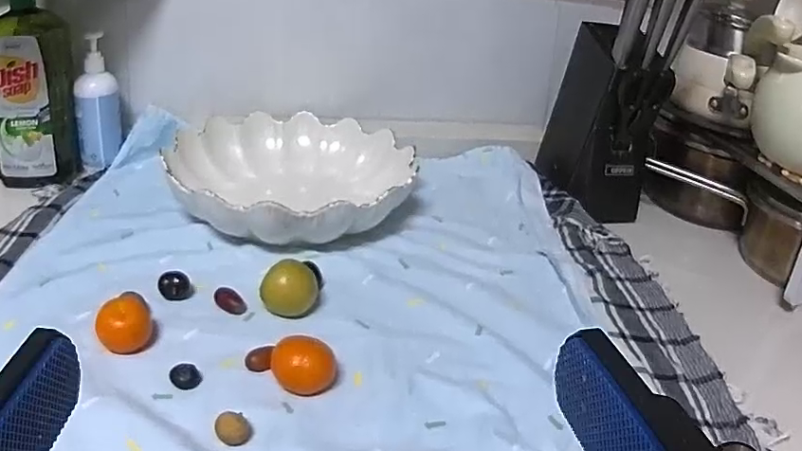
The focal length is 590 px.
Q1. From the camera's view, which of the two is not the leftmost: the green bottle located at (27,103) or the small brownish fruit located at (231,427)?
A1. The small brownish fruit

Q2. To make the dark berry as far from the camera as the green bottle located at (27,103), which way would the dark berry need to move, away from the camera or toward the camera?
A2. Away from the camera

Q3. Is the right half of the image free of the green bottle located at (27,103)?
A3. Yes

Q4. Would an on-camera flash light the white pump bottle located at (97,113) more strongly than the dark berry?
A4. No

Q5. Shifting the dark plum which way, right or left in the camera view, would widen the horizontal gap between it and the black knife block located at (594,132)?
A5. Left

Q6. If the image were mistakenly rotated 180 degrees, which side of centre would the small reddish fruit located at (260,359) land on, left or right?
A6. Right

